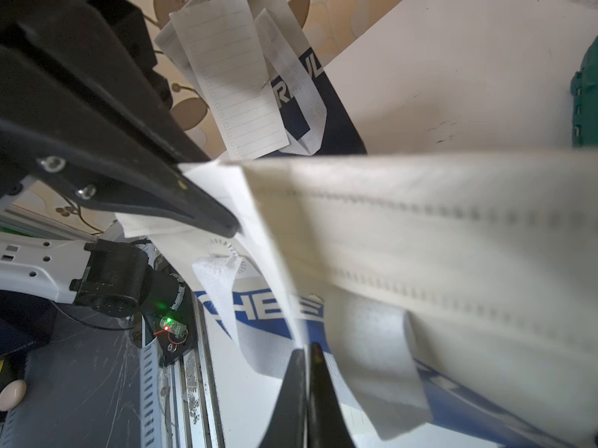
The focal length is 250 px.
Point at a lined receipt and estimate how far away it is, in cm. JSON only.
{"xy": [213, 25], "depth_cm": 22.0}
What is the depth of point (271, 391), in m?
0.306
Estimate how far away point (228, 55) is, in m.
0.234
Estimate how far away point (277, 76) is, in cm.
25.4
